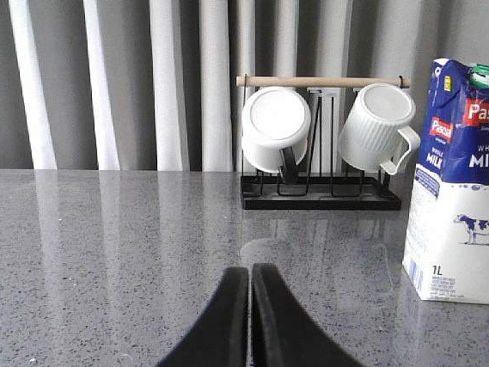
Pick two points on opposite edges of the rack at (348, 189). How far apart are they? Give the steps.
Real size ~ 18.6 cm
Edges: (322, 208), (323, 77)
Size in the image = sqrt((323 - 322)**2 + (208 - 77)**2) = 131 px
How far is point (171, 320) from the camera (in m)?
0.339
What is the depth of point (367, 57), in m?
0.733
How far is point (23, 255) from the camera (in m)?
0.442
